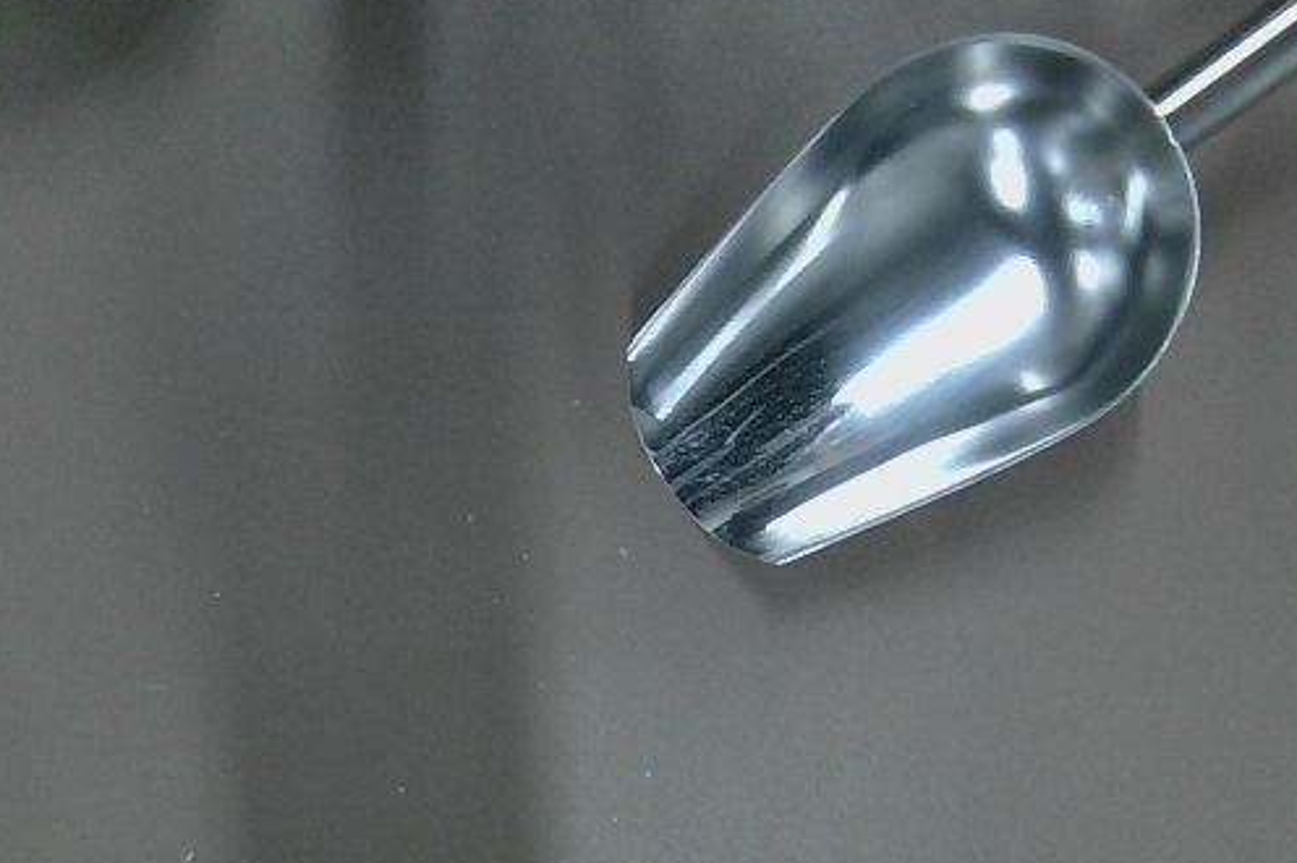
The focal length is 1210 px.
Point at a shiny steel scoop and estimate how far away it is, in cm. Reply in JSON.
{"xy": [924, 299], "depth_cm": 31.3}
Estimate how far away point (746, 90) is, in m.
0.331
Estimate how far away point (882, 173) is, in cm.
30.7
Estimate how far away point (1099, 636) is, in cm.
34.3
